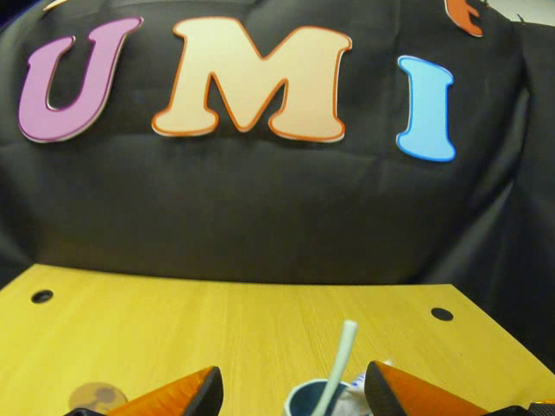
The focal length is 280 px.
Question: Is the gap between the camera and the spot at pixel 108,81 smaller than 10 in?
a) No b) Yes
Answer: a) No

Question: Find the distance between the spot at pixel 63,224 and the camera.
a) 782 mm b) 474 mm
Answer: b) 474 mm

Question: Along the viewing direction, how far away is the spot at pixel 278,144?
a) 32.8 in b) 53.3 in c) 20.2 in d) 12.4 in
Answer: c) 20.2 in

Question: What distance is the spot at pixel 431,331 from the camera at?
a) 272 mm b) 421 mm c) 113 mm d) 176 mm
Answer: b) 421 mm

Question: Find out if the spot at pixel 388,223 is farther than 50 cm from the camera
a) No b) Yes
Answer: b) Yes

